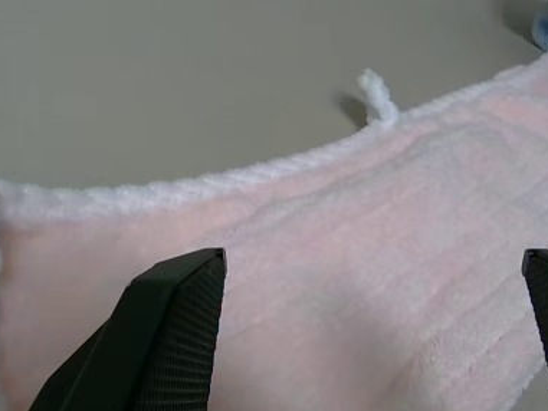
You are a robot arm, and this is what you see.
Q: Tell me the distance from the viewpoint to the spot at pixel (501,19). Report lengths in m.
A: 0.435 m
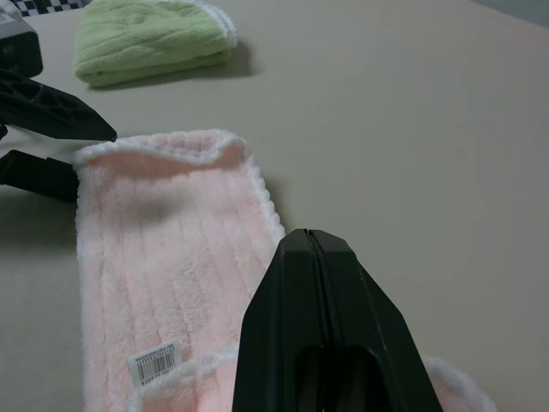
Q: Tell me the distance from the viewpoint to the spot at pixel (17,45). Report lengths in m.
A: 0.202 m
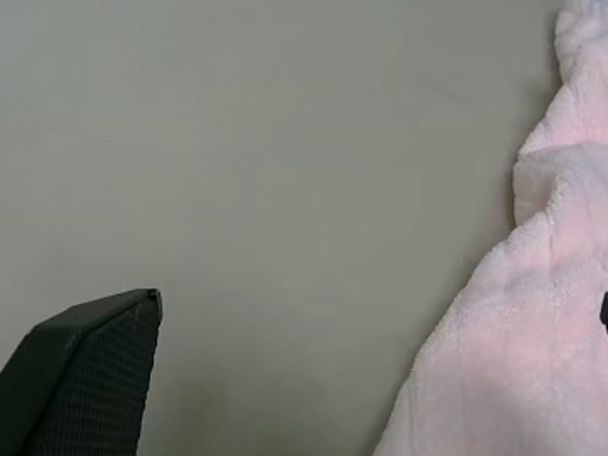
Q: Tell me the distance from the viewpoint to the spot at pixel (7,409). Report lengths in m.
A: 0.065 m
